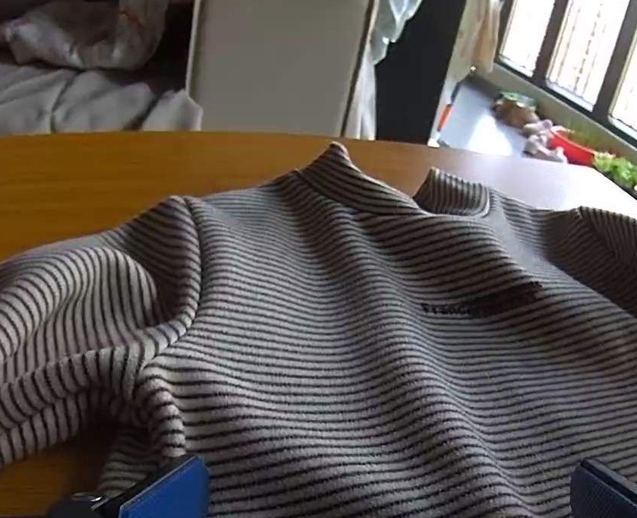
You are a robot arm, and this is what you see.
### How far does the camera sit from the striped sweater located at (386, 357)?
7.8 inches

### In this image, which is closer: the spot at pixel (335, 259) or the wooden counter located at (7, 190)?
The spot at pixel (335, 259)

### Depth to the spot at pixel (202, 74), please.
29.0 inches

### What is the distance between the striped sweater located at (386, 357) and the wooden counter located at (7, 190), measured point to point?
9.8 inches

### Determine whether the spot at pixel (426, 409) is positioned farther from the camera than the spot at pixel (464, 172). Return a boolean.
False

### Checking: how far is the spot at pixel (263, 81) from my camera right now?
29.9 inches

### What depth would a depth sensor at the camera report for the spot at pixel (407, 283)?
9.8 inches

